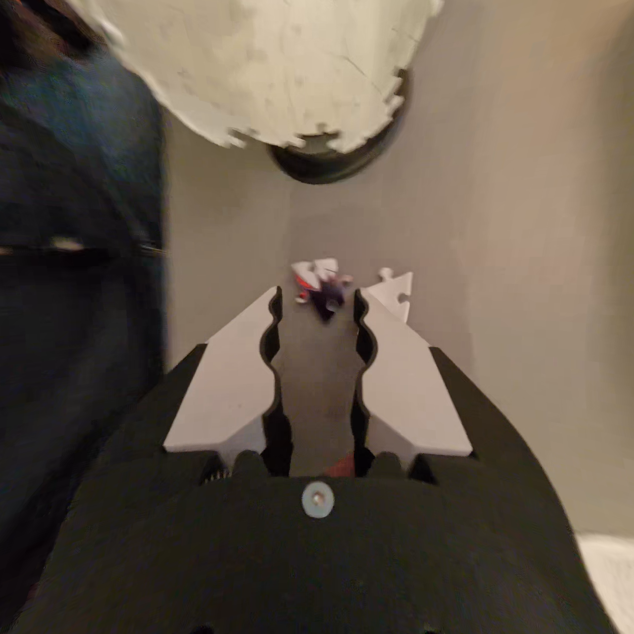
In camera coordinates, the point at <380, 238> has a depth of 15.2 cm.
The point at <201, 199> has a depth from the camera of 19.6 cm.
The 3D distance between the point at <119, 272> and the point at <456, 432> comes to 24.1 cm.
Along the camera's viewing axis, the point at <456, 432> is 6.6 cm out.
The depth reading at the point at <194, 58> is 13.2 cm.
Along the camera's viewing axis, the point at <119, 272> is 20.5 cm out.
